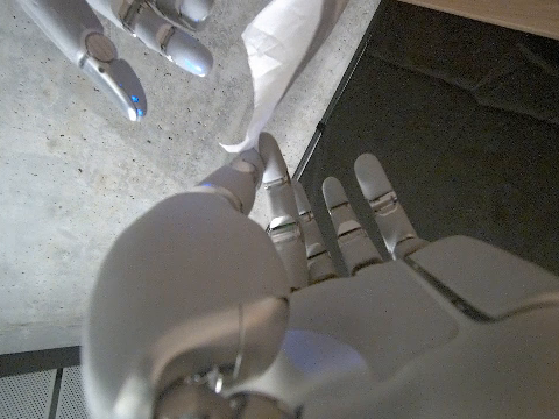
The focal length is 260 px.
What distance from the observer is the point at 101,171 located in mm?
741

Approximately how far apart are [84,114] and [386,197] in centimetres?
75.8

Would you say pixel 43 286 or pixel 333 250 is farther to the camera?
pixel 43 286

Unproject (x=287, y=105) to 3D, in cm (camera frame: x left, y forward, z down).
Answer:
(-2.6, 82.9, -30.3)

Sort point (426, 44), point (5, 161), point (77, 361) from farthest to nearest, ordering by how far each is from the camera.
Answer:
point (77, 361) → point (5, 161) → point (426, 44)

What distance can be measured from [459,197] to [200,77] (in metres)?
0.649

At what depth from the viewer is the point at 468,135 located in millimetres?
462

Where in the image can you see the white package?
(282,47)

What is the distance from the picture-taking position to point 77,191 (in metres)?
0.751

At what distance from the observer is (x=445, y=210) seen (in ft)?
1.551

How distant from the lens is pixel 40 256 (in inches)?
32.62

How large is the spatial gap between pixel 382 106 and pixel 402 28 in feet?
0.568

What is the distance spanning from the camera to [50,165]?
27.04 inches

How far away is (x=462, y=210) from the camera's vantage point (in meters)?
0.448

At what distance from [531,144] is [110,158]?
91.6 cm

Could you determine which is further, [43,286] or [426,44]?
[43,286]

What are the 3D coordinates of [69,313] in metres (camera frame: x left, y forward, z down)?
(0.802, 1.017, 0.368)

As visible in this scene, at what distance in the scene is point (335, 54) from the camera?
786mm
